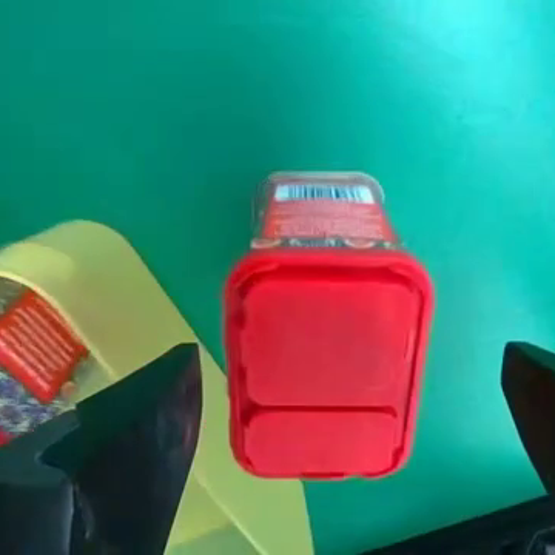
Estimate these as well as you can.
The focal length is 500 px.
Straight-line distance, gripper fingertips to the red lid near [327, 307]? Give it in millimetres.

Roughly 16 mm.

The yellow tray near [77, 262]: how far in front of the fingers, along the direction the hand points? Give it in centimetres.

5.1 cm in the pointing direction.

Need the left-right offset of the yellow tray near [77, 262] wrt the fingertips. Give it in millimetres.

Maybe 83 mm left.

